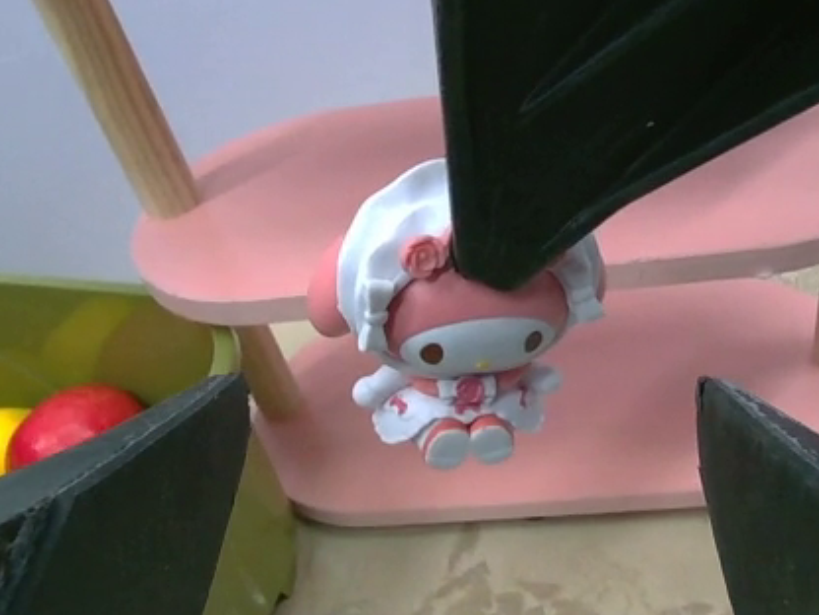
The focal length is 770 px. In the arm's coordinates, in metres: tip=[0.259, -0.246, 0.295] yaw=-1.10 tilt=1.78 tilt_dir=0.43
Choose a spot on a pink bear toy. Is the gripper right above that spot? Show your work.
Pink bear toy: at (457, 343)
Spot straight below the gripper: (470, 397)
Offset right in the picture ≈ 0.001 m
Offset up in the picture ≈ 0.000 m
Picture right, in the arm's axes = (cos(yaw), sin(yaw)) = (cos(-1.10), sin(-1.10)) = (0.454, -0.891)
Picture up, in the arm's axes = (-sin(yaw), cos(yaw)) = (0.891, 0.454)
Move = offset right × picture right + offset up × picture up = 0.001 × (0.454, -0.891) + 0.000 × (0.891, 0.454) = (0.000, -0.001) m
Goal = tip + move = (0.259, -0.246) + (0.000, -0.001) = (0.259, -0.247) m
Length of the move = √(0.000² + (-0.001)²) = 0.001 m
Lined up (within 0.02 m)? 0.001 < 0.02, so yes
